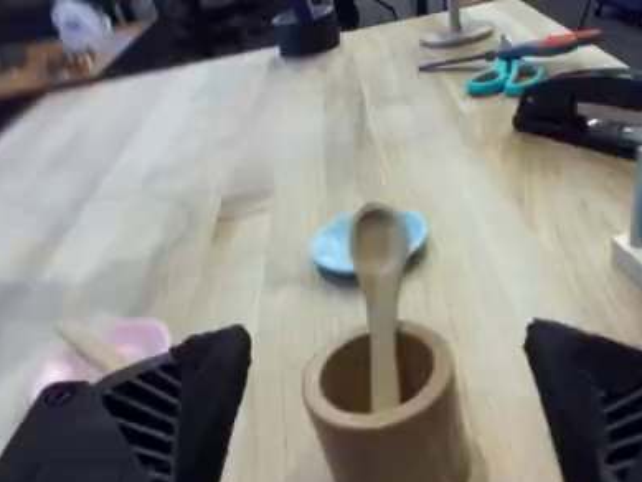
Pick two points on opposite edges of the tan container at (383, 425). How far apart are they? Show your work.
Physical span ≈ 5.2 cm
Opposite edges: (320, 437), (460, 412)
Span in pixels = √((460 − 320)² + (437 − 412)²) = 142 px
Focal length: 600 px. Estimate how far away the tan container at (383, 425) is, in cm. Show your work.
Depth = focal length × physical span / span in pixels = 600 × 5.2 / 142 = 22.0 cm
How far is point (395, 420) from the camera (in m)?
0.20
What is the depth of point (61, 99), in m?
0.92
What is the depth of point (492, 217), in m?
0.40
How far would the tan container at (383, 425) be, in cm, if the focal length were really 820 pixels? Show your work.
Depth = focal length × physical span / span in pixels = 820 × 5.2 / 142 = 30.0 cm
